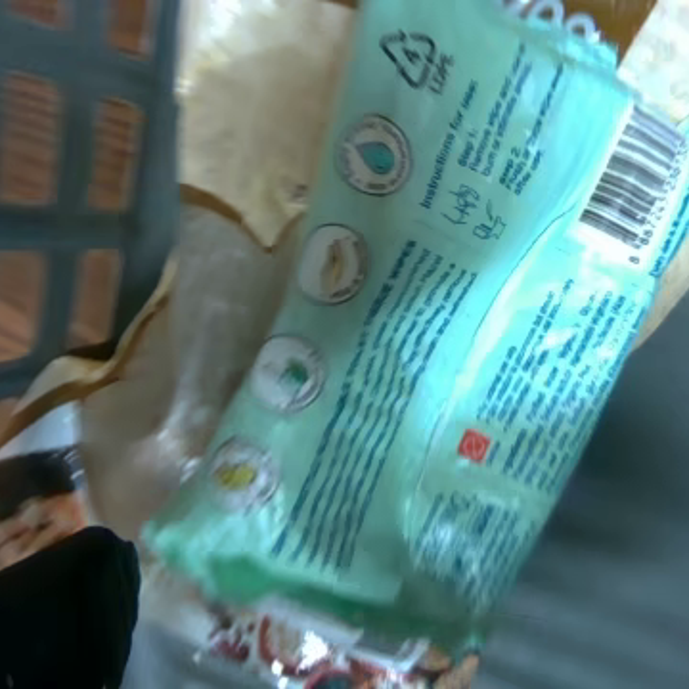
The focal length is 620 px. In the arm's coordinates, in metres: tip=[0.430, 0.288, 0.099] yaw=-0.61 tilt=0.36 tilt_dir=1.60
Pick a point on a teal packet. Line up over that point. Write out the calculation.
Teal packet: at (362, 508)
Spot straight below the gripper: (451, 498)
Error right in the image ≈ -0.015 m
Error up in the image ≈ 0.001 m
Image right, in the arm's axes = (cos(yaw), sin(yaw)) = (cos(-0.61), sin(-0.61)) = (0.820, -0.573)
Image up, in the arm's axes = (-sin(yaw), cos(yaw)) = (0.573, 0.820)
Move = error right × image right + error up × image up = -0.015 × (0.820, -0.573) + 0.001 × (0.573, 0.820) = (-0.012, 0.009) m
Goal = tip + move = (0.430, 0.288) + (-0.012, 0.009) = (0.418, 0.297) m
Length of the move = √((-0.012)² + 0.009²) = 0.015 m
Lined up before moving (within 0.02 m)? 0.015 < 0.02, so yes
